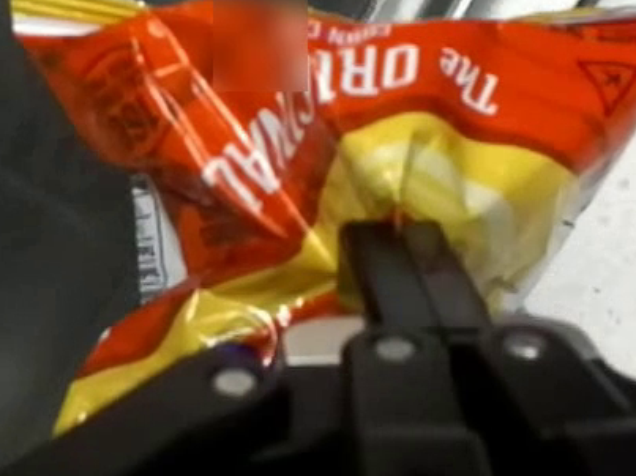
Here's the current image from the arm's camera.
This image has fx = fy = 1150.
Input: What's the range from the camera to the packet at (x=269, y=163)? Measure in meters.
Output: Estimated at 0.170 meters.
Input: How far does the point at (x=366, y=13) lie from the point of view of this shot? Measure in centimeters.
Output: The depth is 32.5 centimeters.
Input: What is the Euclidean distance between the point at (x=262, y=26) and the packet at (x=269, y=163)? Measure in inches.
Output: Roughly 0.9 inches in a straight line.
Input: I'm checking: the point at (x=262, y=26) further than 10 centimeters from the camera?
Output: yes
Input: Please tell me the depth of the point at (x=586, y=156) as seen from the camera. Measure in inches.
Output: 6.7 inches or so.
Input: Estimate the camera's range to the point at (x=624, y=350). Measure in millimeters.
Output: Close to 347 millimeters.
